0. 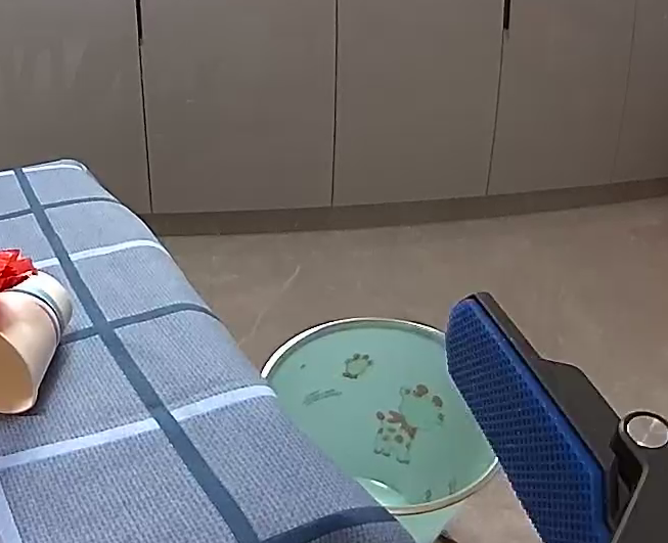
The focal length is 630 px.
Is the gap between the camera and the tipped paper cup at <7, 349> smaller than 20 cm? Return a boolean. False
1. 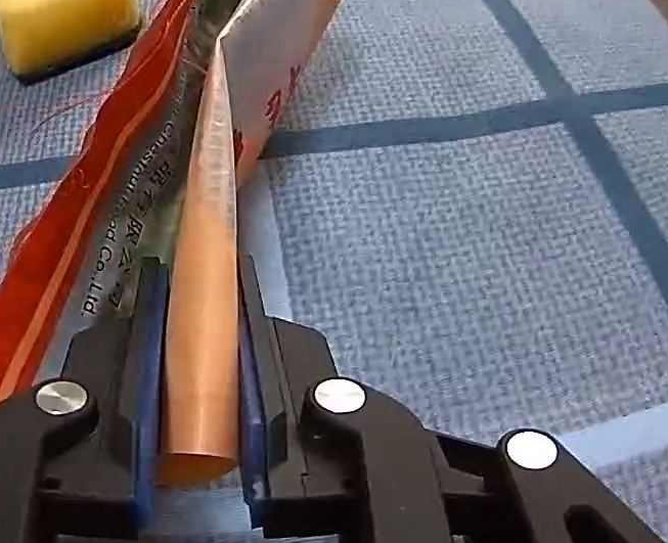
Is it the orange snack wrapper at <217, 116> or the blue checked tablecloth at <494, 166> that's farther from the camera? blue checked tablecloth
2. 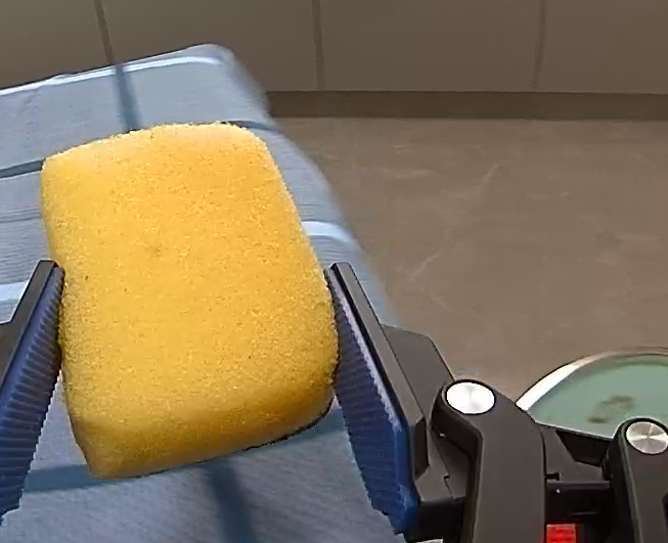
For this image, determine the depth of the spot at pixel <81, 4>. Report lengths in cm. 107.1
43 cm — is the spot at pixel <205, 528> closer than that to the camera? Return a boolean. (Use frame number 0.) True
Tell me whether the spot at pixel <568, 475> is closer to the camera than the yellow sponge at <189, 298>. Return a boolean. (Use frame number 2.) True
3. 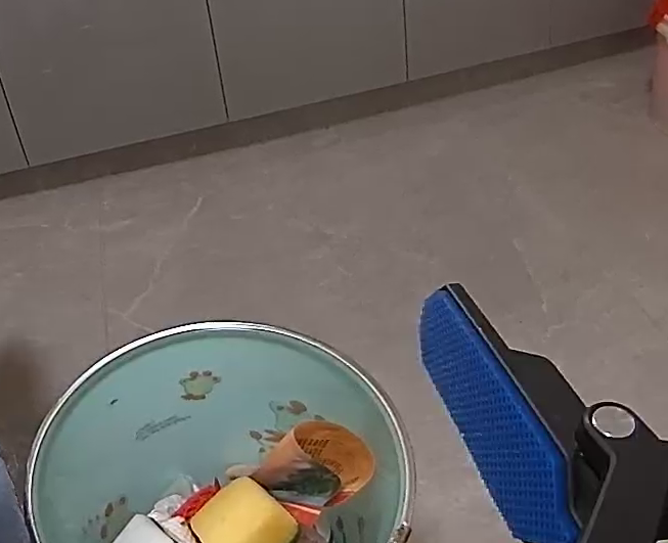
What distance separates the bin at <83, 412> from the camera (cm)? 37.9
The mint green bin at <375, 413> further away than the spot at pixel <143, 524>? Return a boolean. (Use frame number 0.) True
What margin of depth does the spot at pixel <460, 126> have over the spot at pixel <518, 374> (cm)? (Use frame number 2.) 40.0
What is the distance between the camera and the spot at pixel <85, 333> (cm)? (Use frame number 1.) 9.2
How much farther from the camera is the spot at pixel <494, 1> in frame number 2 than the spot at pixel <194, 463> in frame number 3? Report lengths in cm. 55.2
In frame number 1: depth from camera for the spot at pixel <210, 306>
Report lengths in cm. 9.7
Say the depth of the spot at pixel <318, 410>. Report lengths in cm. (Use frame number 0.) 64.2
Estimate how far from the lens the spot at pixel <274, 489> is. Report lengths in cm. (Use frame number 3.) 43.0
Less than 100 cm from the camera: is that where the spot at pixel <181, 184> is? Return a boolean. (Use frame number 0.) False
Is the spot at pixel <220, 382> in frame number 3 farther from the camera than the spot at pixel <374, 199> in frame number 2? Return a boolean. False
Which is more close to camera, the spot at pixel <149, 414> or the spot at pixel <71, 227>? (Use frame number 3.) spot at pixel <149, 414>
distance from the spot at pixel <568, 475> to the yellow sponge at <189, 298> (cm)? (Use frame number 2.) 7.1
